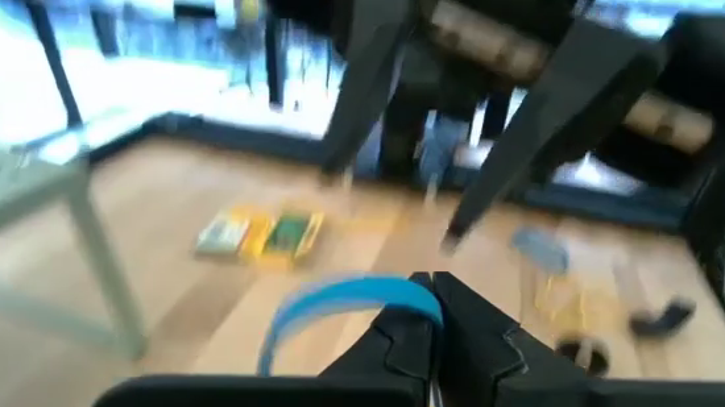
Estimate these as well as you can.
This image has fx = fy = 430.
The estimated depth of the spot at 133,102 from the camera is 2974 millimeters.
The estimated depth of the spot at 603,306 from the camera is 376 millimeters.
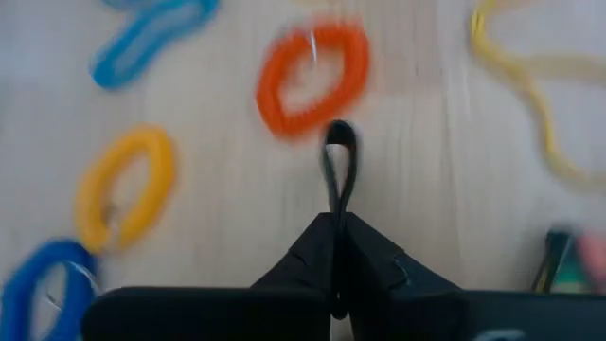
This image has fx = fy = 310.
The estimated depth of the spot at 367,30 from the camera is 139 millimeters.
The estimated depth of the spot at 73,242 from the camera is 144 millimeters.
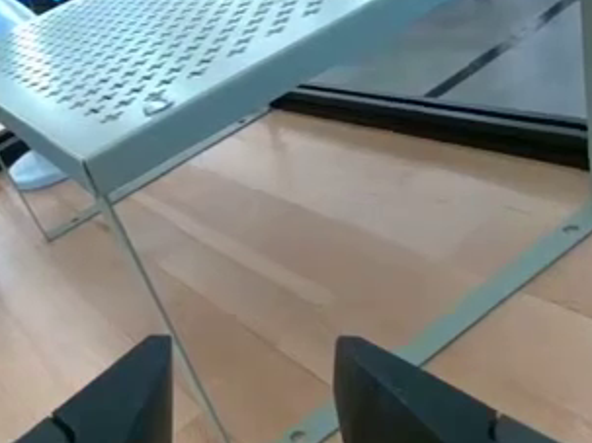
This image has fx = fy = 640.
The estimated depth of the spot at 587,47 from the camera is 297 millimeters.
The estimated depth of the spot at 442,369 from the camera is 279 millimeters.
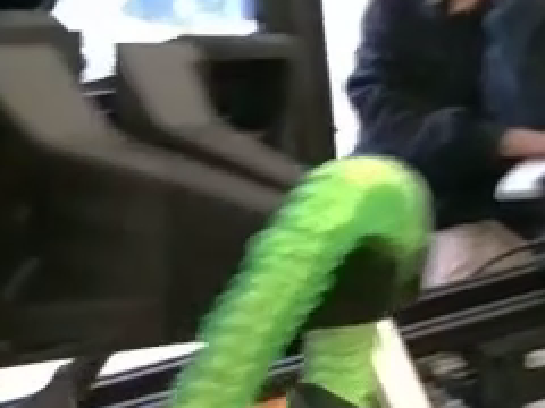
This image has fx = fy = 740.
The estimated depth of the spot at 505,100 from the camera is 1366 millimeters.
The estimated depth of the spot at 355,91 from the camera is 1553 millimeters.
